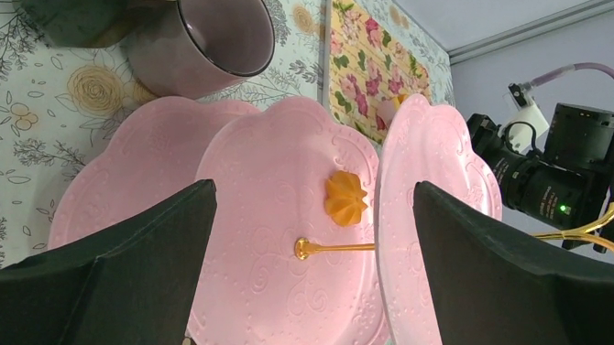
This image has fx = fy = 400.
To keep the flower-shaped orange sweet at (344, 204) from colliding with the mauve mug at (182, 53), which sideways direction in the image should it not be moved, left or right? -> left
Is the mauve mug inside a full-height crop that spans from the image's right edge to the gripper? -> no
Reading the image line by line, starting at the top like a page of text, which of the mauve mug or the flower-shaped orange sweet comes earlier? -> the mauve mug
